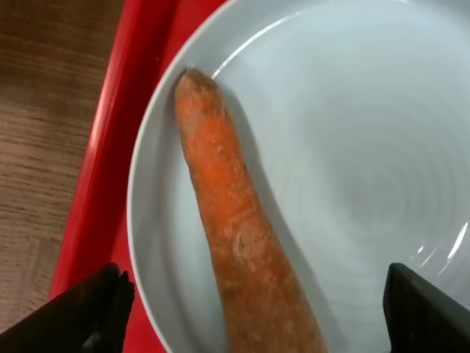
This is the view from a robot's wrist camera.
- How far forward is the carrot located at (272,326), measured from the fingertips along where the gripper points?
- Estimated 1.8 centimeters.
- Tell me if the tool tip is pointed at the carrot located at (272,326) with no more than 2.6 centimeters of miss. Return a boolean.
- false
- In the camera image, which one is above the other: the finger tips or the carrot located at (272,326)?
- The finger tips appear above the carrot located at (272,326) in the camera image.
